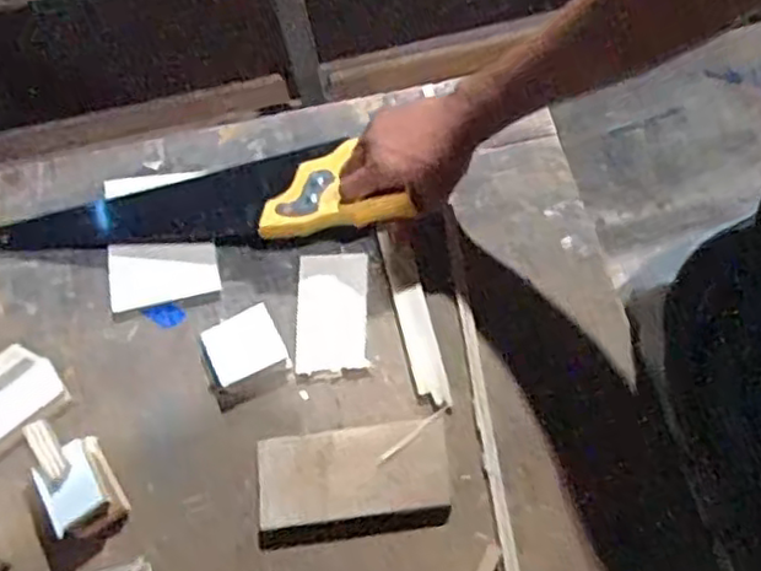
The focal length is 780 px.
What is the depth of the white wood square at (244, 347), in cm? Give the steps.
Edge pixels: (205, 362), (280, 333)
Real size: about 7.0 cm
Size in pixels = sqrt((280 - 205)^2 + (362 - 333)^2) = 80 px
Distance from the camera = focal length * real size / size in pixels = 780 * 7.0 / 80 = 68.2 cm
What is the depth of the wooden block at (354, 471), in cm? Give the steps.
Edge pixels: (257, 493), (450, 465)
Real size: about 15.6 cm
Size in pixels = sqrt((450 - 257)^2 + (493 - 465)^2) = 195 px
Distance from the camera = focal length * real size / size in pixels = 780 * 15.6 / 195 = 62.4 cm
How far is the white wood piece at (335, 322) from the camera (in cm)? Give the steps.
Edge pixels: (332, 254), (331, 377)
Real size: about 11.0 cm
Size in pixels = sqrt((332 - 331)^2 + (377 - 254)^2) = 123 px
Distance from the camera = focal length * real size / size in pixels = 780 * 11.0 / 123 = 69.8 cm
